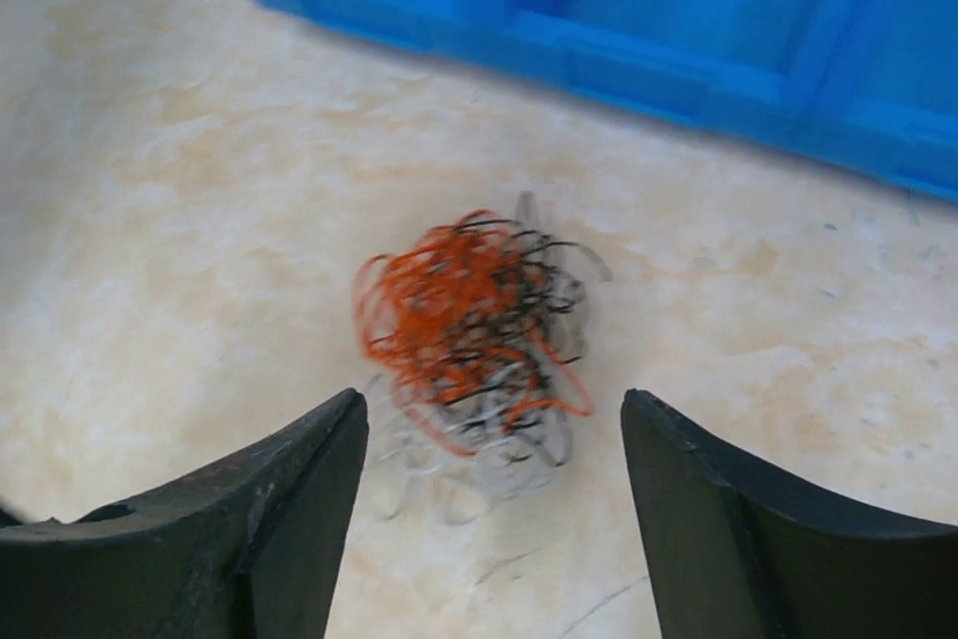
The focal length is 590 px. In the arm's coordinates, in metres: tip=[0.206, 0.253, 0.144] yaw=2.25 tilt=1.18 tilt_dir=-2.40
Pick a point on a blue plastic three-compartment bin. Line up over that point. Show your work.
Blue plastic three-compartment bin: pixel (915, 84)
Going straight down, the gripper lands at: (545, 447)
Error right in the picture ≈ 0.192 m
Error up in the picture ≈ 0.178 m
Picture right, in the arm's axes = (cos(yaw), sin(yaw)) = (cos(2.25), sin(2.25)) = (-0.628, 0.778)
Picture up, in the arm's axes = (-sin(yaw), cos(yaw)) = (-0.778, -0.628)
Move = error right × picture right + error up × picture up = 0.192 × (-0.628, 0.778) + 0.178 × (-0.778, -0.628) = (-0.259, 0.038) m
New position = tip + move = (0.206, 0.253) + (-0.259, 0.038) = (-0.053, 0.291) m
Distance to move = √((-0.259)² + 0.038²) = 0.262 m
Lined up before the move (within 0.02 m)? 0.262 ≥ 0.02, so no
